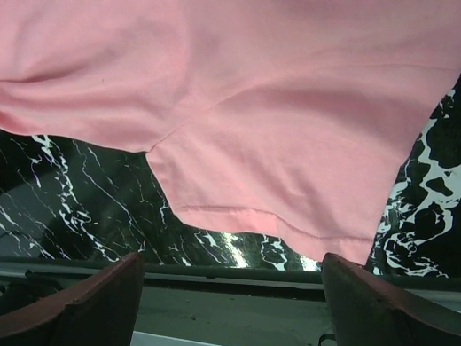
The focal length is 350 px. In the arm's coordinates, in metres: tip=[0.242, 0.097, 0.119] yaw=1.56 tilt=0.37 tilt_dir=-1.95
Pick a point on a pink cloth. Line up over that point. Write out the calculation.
Pink cloth: at (277, 113)
Going straight down, the gripper lands at: (291, 135)
Offset right in the picture ≈ -0.011 m
Offset up in the picture ≈ 0.014 m
Picture right, in the arm's axes = (cos(yaw), sin(yaw)) = (cos(1.56), sin(1.56)) = (0.011, 1.000)
Picture up, in the arm's axes = (-sin(yaw), cos(yaw)) = (-1.000, 0.011)
Move = offset right × picture right + offset up × picture up = -0.011 × (0.011, 1.000) + 0.014 × (-1.000, 0.011) = (-0.014, -0.011) m
Goal = tip + move = (0.242, 0.097) + (-0.014, -0.011) = (0.228, 0.086) m
Length of the move = √((-0.014)² + (-0.011)²) = 0.018 m
Lined up before moving (within 0.02 m)? 0.018 < 0.02, so yes
